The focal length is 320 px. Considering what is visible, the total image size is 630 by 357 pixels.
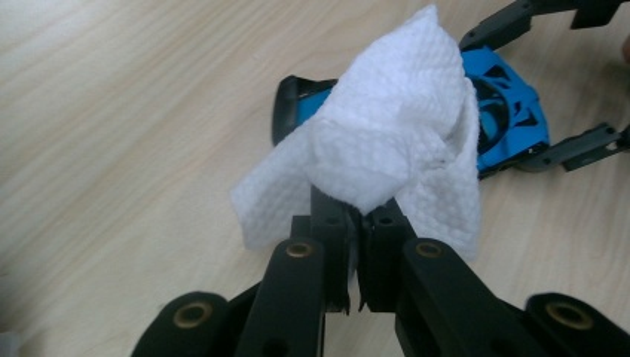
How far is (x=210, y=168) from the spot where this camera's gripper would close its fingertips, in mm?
69

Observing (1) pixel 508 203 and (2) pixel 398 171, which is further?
(1) pixel 508 203

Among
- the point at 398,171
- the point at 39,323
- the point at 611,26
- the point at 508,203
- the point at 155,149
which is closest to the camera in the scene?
the point at 398,171

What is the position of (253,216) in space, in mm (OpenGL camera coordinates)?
(-18, -11, -95)

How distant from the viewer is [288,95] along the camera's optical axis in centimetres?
12.7

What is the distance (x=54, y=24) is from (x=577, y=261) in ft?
0.960

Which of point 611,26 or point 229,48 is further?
point 611,26

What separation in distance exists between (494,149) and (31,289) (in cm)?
20.2

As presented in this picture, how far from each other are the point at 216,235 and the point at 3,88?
0.119 metres

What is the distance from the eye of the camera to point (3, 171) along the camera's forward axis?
0.134m

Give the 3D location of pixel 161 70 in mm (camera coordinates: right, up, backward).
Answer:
(-78, 55, -162)

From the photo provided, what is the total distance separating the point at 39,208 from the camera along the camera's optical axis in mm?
131

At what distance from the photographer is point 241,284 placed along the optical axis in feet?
0.442

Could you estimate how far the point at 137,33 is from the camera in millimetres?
167

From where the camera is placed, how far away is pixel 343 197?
7.8cm

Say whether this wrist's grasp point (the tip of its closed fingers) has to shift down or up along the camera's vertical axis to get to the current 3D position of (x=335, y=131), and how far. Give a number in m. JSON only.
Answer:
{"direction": "up", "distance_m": 0.019}

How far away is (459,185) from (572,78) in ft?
0.610

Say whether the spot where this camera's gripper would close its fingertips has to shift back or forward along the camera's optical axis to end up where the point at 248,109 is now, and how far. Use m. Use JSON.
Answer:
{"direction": "forward", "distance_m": 0.050}

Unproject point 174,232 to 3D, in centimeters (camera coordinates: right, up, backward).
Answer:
(-6.0, -2.3, -13.7)

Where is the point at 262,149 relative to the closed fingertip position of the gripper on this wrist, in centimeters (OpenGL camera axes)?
(-3.5, 2.2, -4.3)

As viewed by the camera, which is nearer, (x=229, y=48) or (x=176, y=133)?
(x=176, y=133)

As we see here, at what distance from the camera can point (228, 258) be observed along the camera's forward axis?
0.451 ft

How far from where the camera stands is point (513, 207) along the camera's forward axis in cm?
17.0

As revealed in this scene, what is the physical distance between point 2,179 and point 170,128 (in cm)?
6.8

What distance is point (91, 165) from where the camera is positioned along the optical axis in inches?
5.54

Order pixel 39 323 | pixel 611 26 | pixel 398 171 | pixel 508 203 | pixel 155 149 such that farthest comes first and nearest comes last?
pixel 611 26 > pixel 508 203 > pixel 155 149 > pixel 39 323 > pixel 398 171

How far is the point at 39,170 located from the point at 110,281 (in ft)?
0.192
